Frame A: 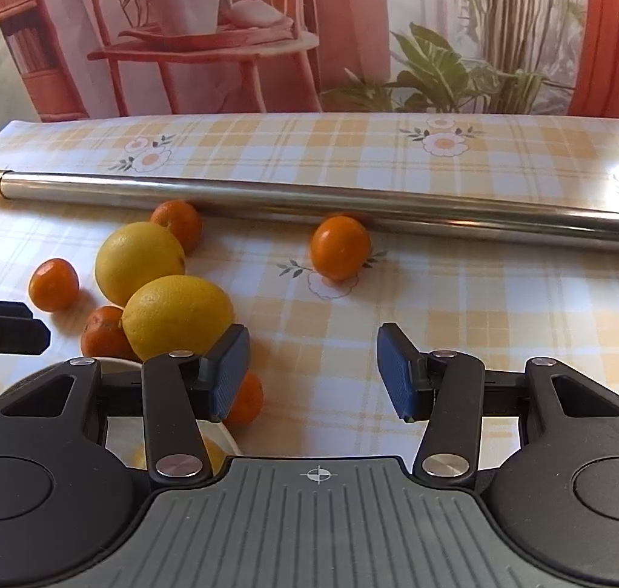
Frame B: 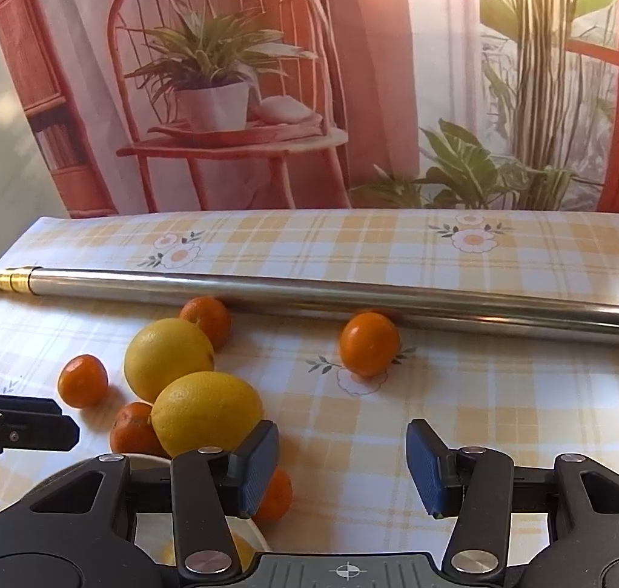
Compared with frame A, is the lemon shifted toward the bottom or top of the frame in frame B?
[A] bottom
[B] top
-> A
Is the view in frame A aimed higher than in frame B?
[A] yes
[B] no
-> B
